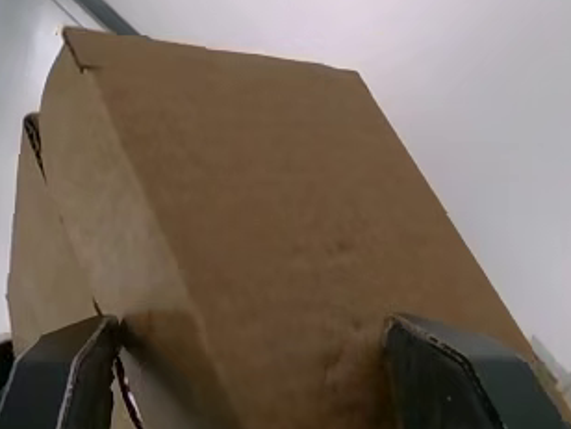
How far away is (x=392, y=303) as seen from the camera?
0.107m

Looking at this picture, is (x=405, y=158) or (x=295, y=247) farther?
(x=405, y=158)

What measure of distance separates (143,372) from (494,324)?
0.057 metres

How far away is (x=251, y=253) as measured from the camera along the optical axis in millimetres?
97

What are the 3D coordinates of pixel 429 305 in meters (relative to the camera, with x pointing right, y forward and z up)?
(0.022, 0.112, -0.014)

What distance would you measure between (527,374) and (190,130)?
0.056m

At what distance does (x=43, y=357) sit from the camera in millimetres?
79

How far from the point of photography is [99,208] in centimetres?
10.6

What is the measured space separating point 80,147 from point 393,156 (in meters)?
0.058

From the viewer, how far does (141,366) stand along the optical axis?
10.0 centimetres

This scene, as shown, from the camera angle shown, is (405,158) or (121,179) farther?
(405,158)

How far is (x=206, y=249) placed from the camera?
9.3cm

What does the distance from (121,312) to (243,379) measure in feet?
0.088

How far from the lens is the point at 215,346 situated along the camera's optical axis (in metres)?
0.086

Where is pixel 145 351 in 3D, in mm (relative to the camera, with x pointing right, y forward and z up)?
(-19, 98, -19)

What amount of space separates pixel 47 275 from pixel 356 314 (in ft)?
0.195

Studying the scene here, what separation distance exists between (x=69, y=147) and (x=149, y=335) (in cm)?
3.6

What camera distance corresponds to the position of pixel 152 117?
103mm

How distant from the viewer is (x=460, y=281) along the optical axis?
0.122 meters

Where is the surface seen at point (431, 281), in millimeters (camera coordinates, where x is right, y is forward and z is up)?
(23, 116, -11)
